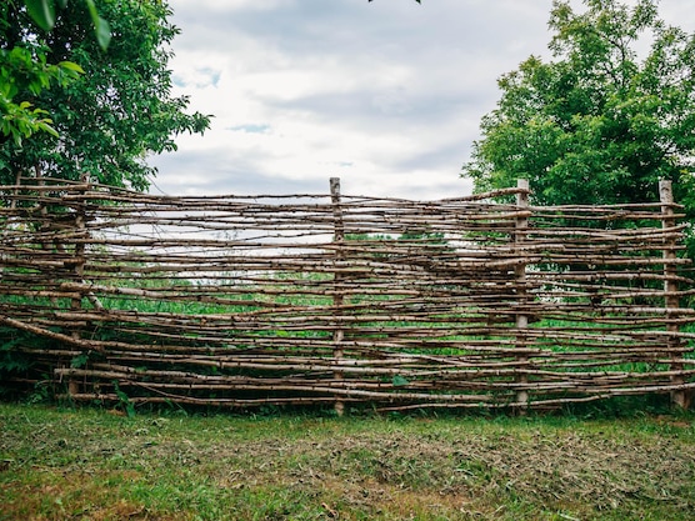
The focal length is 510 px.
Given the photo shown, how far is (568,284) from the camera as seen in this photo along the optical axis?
162 inches

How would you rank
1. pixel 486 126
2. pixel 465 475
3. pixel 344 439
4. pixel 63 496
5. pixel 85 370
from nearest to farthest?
pixel 63 496 → pixel 465 475 → pixel 344 439 → pixel 85 370 → pixel 486 126

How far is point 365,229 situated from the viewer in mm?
4152

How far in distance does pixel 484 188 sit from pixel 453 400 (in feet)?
36.6

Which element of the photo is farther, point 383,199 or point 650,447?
point 383,199

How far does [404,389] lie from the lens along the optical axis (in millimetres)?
4062

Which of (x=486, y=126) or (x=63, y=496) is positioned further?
(x=486, y=126)

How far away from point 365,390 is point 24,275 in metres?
3.03

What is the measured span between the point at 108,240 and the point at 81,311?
0.61 m

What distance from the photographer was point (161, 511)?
6.82ft

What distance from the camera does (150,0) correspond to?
316 inches

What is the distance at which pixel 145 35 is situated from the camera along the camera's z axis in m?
7.25

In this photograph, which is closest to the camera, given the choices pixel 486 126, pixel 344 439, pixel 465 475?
pixel 465 475

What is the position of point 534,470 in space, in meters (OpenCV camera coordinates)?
(0.97, 1.09, 2.65)

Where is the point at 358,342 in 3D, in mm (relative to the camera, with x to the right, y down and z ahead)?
(84, 649, 4019)

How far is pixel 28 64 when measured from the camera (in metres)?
2.22

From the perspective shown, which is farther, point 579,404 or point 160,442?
point 579,404

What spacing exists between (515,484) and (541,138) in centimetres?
1134

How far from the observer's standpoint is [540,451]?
2933mm

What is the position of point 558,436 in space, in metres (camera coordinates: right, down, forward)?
(1.37, 1.14, 3.32)

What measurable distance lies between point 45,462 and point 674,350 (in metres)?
4.48

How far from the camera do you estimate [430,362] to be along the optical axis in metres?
4.05

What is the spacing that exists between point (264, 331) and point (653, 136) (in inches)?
447
